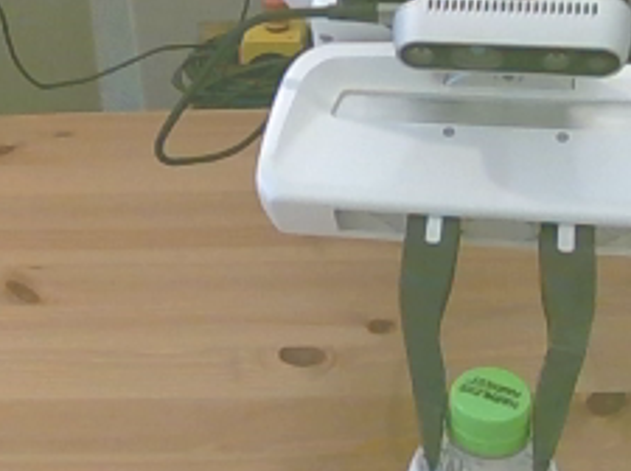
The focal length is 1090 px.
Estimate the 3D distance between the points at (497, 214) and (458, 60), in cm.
7.3
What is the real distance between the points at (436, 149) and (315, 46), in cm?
7.1
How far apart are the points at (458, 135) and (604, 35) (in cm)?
7.5
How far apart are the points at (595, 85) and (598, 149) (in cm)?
3.0
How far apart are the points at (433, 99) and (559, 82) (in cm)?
5.1
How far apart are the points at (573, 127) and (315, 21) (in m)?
0.116
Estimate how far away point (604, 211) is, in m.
0.418
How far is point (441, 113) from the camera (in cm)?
45.3
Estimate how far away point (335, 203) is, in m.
0.443
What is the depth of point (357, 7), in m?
0.466
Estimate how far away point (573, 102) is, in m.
0.445
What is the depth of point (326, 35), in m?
0.468
